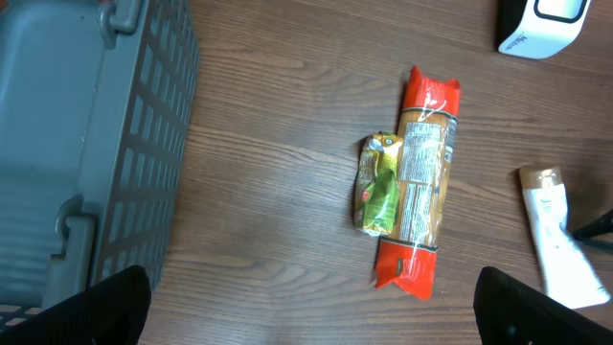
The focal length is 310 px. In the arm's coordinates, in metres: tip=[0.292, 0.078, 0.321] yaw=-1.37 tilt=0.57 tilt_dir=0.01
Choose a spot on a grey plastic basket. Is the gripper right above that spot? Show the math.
Grey plastic basket: pixel (62, 181)
Where the gripper would land: (276, 222)
Gap right in the picture ≈ -0.275 m
Gap up in the picture ≈ 0.050 m
Picture right, in the arm's axes = (cos(yaw), sin(yaw)) = (cos(-1.37), sin(-1.37)) = (0.199, -0.980)
Picture up, in the arm's axes = (-sin(yaw), cos(yaw)) = (0.980, 0.199)
Move = gap right × picture right + gap up × picture up = -0.275 × (0.199, -0.980) + 0.050 × (0.980, 0.199) = (-0.006, 0.279) m
Goal = tip + move = (0.292, 0.078) + (-0.006, 0.279) = (0.286, 0.357) m
Distance to move = √((-0.006)² + 0.279²) = 0.279 m
Lined up (within 0.02 m)? 0.279 ≥ 0.02, so no
